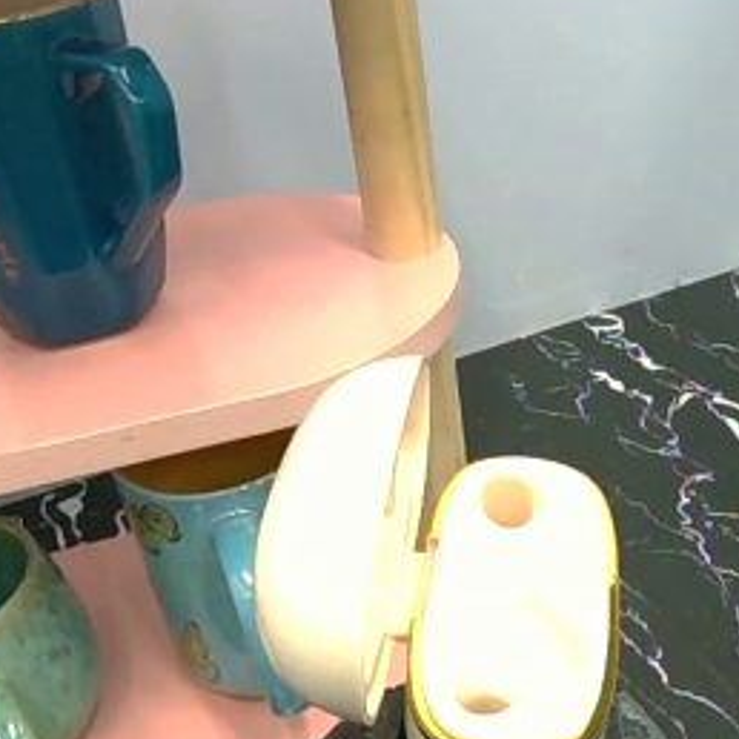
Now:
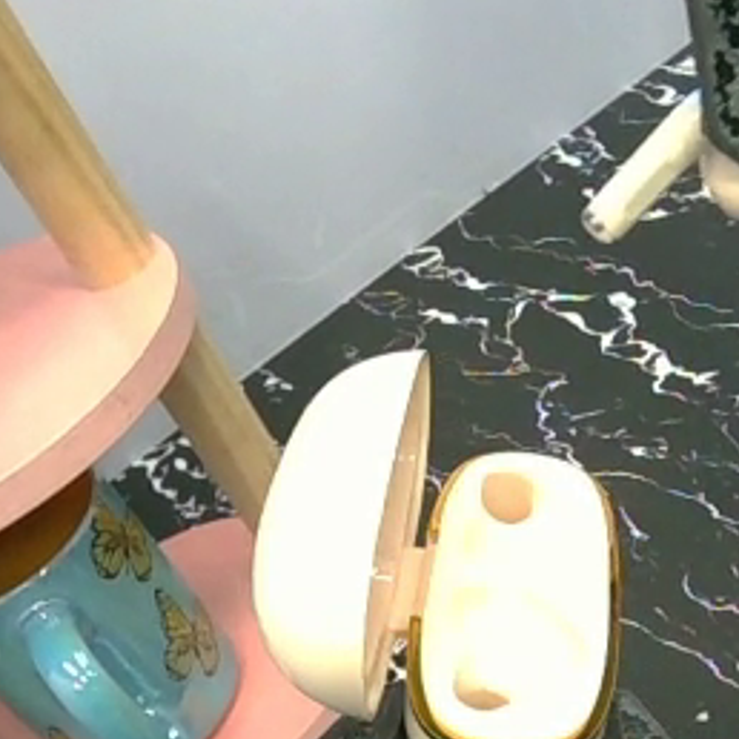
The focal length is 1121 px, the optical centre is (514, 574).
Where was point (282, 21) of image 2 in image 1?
[566, 77]
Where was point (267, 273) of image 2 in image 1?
[467, 288]
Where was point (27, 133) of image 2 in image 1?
[387, 110]
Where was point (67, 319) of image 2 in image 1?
[348, 275]
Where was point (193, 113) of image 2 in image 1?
[462, 128]
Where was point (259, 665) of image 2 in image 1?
hidden
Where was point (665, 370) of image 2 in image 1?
out of view
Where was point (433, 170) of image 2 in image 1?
[641, 250]
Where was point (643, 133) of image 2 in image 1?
out of view
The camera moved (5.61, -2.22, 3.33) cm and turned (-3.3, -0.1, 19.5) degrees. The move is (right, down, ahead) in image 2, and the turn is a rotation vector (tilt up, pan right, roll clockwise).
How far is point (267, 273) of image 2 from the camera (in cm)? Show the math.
In image 1: (467, 288)
Lens distortion: small
With the camera's turn undone = (467, 288) rotated by (3.3, 0.1, -19.5) degrees = (363, 252)
Parallax in x = 363 - 267 = 96 px
Pixels from centre = 363 - 514 = -151 px
Depth = (focal length * move right - pixels from centre * move ahead) / parallax = (1121 * 5.61 - (-151) * 3.33) / 96 = (6288.81 - (-502.83)) / 96 = 6791.64 / 96 = 70.7 cm
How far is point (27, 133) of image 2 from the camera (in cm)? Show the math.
In image 1: (387, 110)
Lens distortion: small
With the camera's turn undone = (387, 110) rotated by (3.3, 0.1, -19.5) degrees = (224, 105)
Parallax in x = 224 - 27 = 197 px
Pixels from centre = 224 - 514 = -290 px
Depth = (focal length * move right - pixels from centre * move ahead) / parallax = (1121 * 5.61 - (-290) * 3.33) / 197 = (6288.81 - (-965.7)) / 197 = 7254.51 / 197 = 36.8 cm
